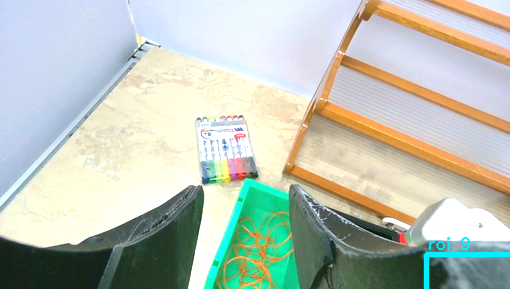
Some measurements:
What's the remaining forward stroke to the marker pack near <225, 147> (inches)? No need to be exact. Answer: 10 in
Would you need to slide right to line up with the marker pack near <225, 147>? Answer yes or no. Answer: no
